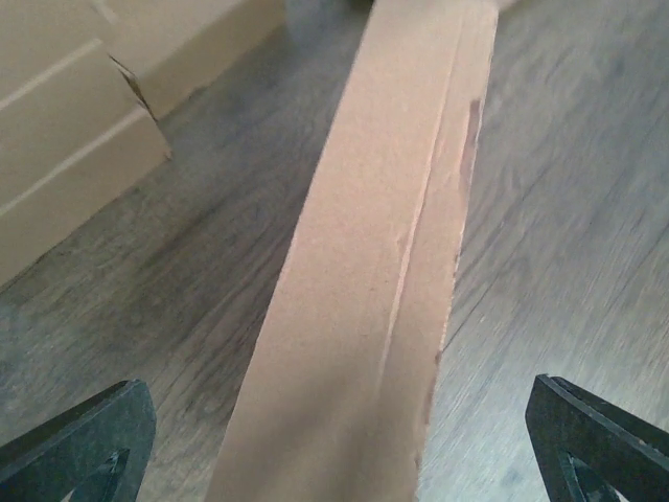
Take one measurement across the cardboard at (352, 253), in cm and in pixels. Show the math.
Actual span ≈ 6.0 cm
Edge pixels: (294, 239), (453, 278)
Apparent span = √((453 − 294)² + (278 − 239)²) = 164 px
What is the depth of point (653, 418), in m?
0.31
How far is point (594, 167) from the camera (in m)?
0.40
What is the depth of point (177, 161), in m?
0.37
